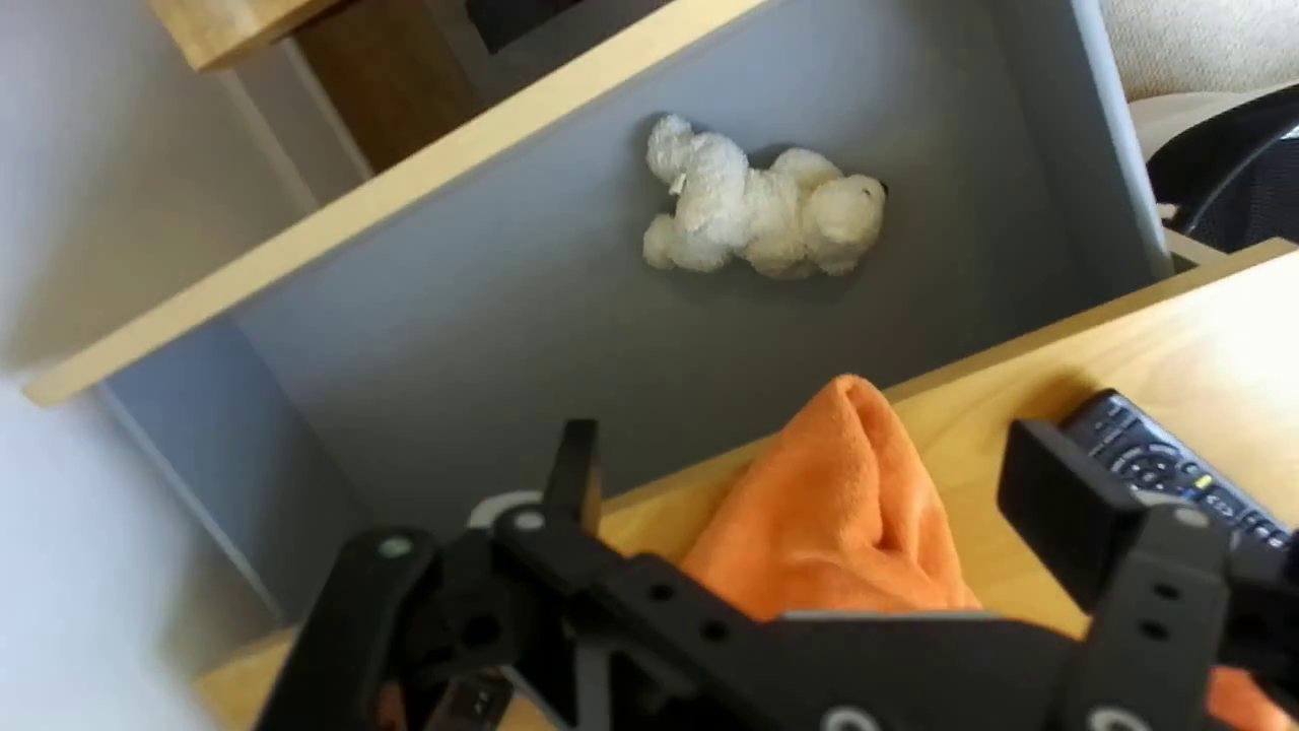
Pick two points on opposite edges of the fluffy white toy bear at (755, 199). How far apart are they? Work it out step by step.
Real size ≈ 16.4 cm
Endpoints: (671, 192), (883, 210)
Apparent size = √((883 - 671)² + (210 - 192)²) = 213 px
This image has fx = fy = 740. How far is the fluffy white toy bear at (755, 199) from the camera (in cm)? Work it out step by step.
Depth = focal length · real size / apparent size = 740 · 16.4 / 213 = 57.0 cm
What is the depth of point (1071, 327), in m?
0.403
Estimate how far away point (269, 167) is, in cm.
103.2
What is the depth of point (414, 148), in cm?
122.0
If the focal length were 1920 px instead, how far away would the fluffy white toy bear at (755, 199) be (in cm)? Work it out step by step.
Depth = focal length · real size / apparent size = 1920 · 16.4 / 213 = 147.8 cm
